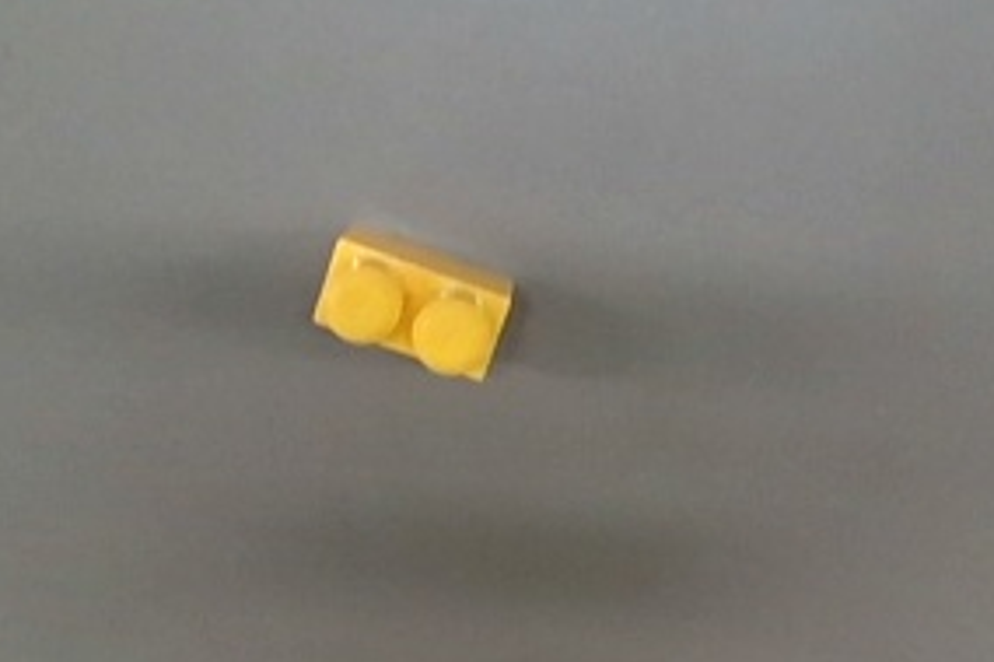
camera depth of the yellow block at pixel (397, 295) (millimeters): 455
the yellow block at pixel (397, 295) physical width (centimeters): 4.0
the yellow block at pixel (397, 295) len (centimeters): 5.9
